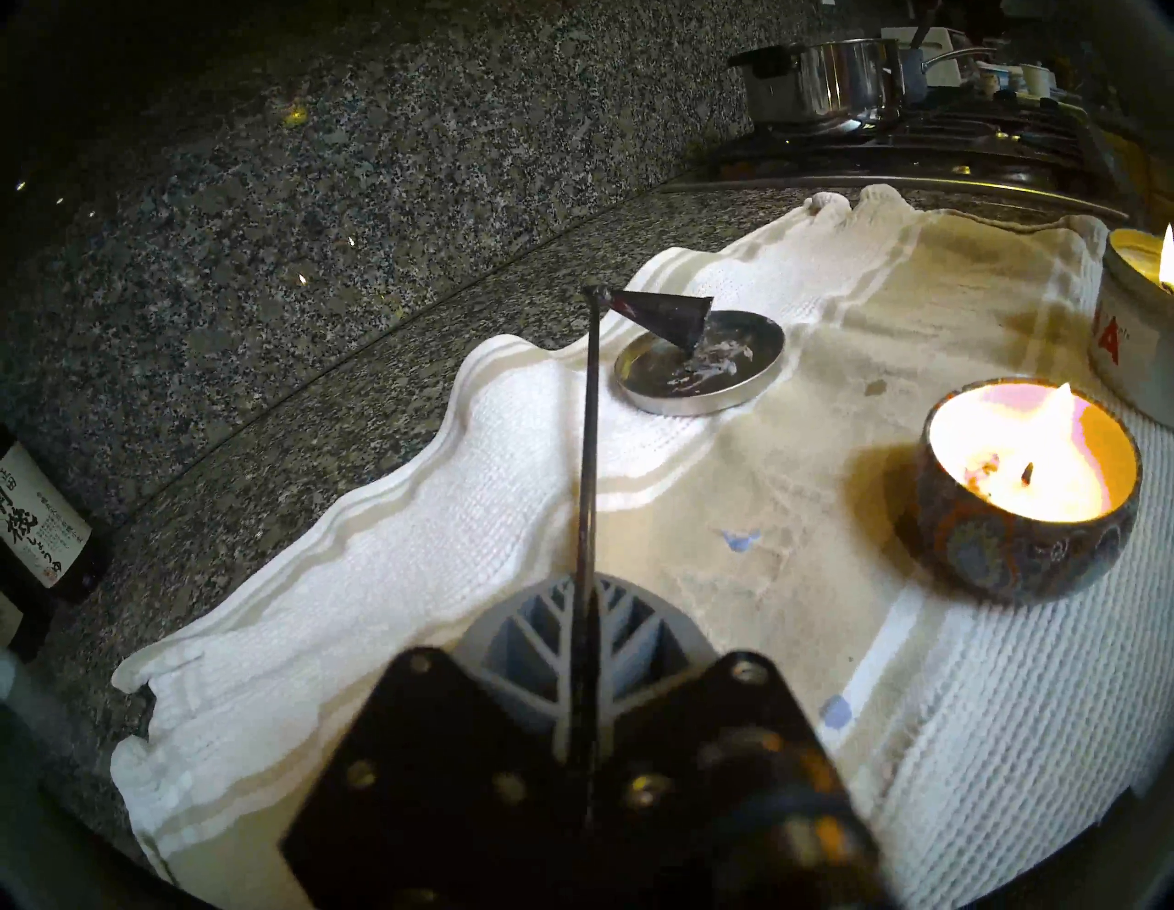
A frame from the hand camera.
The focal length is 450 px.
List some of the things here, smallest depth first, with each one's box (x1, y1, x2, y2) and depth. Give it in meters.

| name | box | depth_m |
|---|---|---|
| white beige towel | [112, 186, 1174, 910] | 0.078 |
| round metal lid | [615, 311, 785, 416] | 0.209 |
| stainless steel pot | [728, 39, 904, 133] | 0.409 |

